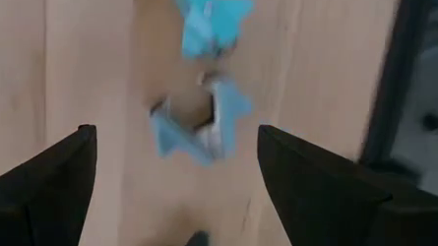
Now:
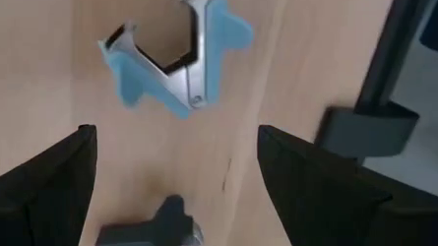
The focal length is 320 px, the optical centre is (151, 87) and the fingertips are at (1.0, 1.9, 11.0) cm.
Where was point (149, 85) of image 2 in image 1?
[179, 140]
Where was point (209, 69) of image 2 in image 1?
[224, 130]
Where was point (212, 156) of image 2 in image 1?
[232, 200]
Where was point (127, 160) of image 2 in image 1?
[163, 201]
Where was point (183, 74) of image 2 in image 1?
[205, 133]
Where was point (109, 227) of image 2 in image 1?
out of view
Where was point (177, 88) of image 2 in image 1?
[200, 143]
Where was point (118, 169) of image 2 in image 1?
[156, 208]
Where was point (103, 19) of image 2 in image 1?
[149, 94]
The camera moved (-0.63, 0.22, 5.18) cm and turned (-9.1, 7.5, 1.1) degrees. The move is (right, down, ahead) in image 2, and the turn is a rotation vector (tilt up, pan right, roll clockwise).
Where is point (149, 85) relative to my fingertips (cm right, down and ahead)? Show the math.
In image 1: (179, 140)
Lens distortion: small, but there's too little parallax to triangulate reliably
Depth by eye ~ 12.3 cm
Right of the camera = (x - centre x) * depth / focal length = (149 - 151) * 12.3 / 320 = -0.1 cm
Down from the camera = (y - centre y) * depth / focal length = (85 - 87) * 12.3 / 320 = -0.1 cm
Offset = (right, down, depth) - fingertips = (-0.1, -0.1, 12.3) - (1.0, 1.9, 11.0) = (-1.1, -2.0, 1.3) cm
Between the fingers? no
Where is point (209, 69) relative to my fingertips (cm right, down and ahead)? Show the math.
In image 1: (224, 130)
Lens distortion: small
Without the rotation = (224, 130) rotated by (9.1, -7.5, -1.1) degrees = (181, 78)
Disparity in x = 181 - 209 = -28 px
Pixels from centre = 181 - 151 = 30 px
Depth = (focal length * move right - pixels from centre * move ahead) / disparity = (320 * (-0.63) - 30 * 5.18) / (-28) = (-201.6 - 155.4) / (-28) = -357 / (-28) = 12.8 cm
Right of the camera = (x - centre x) * depth / focal length = (209 - 151) * 12.8 / 320 = 2.3 cm
Down from the camera = (y - centre y) * depth / focal length = (69 - 87) * 12.8 / 320 = -0.7 cm
Offset = (right, down, depth) - fingertips = (2.3, -0.7, 12.8) - (1.0, 1.9, 11.0) = (1.3, -2.6, 1.8) cm
Between the fingers? no
